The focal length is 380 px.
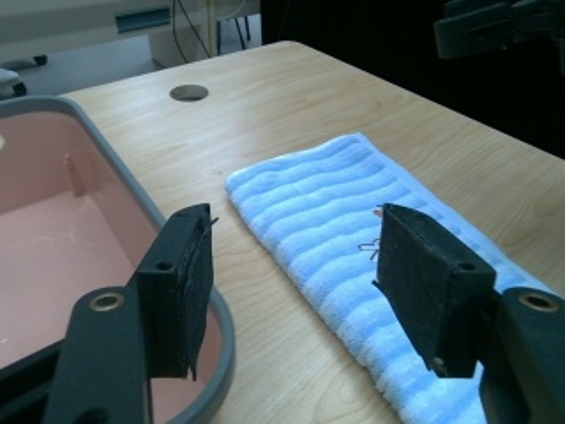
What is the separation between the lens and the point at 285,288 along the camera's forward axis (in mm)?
273

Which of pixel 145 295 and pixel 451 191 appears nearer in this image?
pixel 145 295

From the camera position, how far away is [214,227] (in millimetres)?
311

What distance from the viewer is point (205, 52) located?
5.115ft

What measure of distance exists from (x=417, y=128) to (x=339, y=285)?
0.909 feet

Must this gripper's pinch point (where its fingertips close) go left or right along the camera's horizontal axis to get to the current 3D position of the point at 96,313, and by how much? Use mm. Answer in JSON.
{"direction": "left", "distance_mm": 33}

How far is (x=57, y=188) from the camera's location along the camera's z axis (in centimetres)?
31.2

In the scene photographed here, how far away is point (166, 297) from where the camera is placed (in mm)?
71

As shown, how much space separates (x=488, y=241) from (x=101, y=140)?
288mm

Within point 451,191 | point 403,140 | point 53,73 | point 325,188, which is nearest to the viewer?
point 325,188

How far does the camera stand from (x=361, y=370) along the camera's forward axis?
233 millimetres

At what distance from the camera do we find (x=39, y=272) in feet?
0.85

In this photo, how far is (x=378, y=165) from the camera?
1.186 feet

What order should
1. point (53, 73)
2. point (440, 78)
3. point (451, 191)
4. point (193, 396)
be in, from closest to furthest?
1. point (193, 396)
2. point (451, 191)
3. point (440, 78)
4. point (53, 73)

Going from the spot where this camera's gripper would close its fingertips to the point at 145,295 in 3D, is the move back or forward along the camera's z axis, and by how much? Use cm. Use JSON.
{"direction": "back", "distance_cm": 4.4}

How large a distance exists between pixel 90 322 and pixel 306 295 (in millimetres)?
208

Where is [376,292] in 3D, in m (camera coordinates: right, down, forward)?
(0.060, 0.052, 0.251)

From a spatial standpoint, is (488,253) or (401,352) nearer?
(401,352)

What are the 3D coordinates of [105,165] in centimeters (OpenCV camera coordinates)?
(-11.5, -3.0, 24.0)

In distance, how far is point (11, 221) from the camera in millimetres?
291

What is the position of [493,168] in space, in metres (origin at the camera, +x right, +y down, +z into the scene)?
(0.213, -0.044, 0.402)

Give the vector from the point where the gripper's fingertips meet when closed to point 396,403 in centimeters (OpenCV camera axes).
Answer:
(5.8, 9.4, 9.2)

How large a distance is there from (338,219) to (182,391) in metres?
0.17

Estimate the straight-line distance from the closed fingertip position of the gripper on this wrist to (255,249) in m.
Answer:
0.19

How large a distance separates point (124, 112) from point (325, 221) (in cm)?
28.6

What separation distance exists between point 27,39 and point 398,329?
1.43 m

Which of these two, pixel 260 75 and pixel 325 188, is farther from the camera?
pixel 260 75
